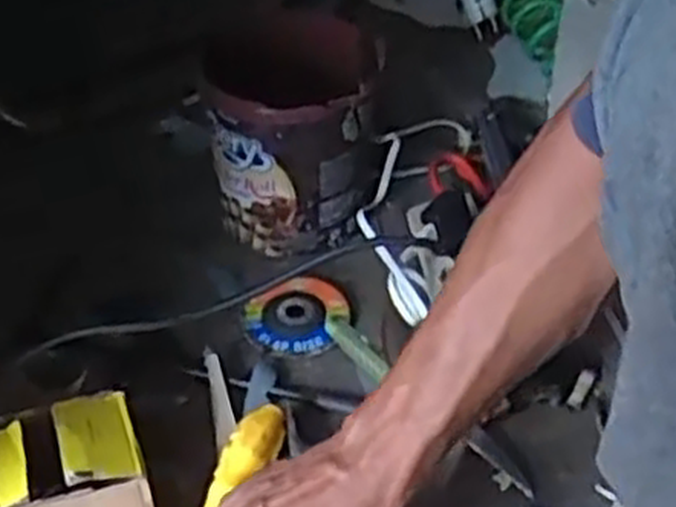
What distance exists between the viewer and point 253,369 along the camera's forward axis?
736 millimetres

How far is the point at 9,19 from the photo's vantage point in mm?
1159

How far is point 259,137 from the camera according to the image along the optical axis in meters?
0.76

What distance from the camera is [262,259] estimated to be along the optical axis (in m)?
0.83

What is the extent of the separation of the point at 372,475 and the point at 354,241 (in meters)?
0.37

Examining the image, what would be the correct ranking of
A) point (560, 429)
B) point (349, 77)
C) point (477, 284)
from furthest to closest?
point (349, 77), point (560, 429), point (477, 284)

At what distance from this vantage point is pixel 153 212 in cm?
93.1

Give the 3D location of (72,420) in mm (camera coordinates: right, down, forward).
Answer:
(-171, 107, 624)

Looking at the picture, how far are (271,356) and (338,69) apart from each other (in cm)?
27.2

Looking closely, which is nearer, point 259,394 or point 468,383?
point 468,383

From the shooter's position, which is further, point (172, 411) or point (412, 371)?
point (172, 411)

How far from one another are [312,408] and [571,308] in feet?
0.88

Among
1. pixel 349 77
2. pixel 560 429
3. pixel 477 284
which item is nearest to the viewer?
pixel 477 284

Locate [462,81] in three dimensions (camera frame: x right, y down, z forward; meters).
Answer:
(0.130, -0.179, 1.052)

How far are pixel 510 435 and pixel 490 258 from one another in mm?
241

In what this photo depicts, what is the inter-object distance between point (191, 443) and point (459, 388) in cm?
26.2

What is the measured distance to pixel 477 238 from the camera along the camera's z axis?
1.654 ft

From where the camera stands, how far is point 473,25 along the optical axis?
1.09m

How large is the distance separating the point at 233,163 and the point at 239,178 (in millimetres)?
14

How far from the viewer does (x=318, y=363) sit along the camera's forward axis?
2.449ft

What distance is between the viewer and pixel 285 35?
834 mm

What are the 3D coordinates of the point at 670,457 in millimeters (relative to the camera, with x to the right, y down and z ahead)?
(110, 68, 327)

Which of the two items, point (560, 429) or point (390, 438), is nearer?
point (390, 438)
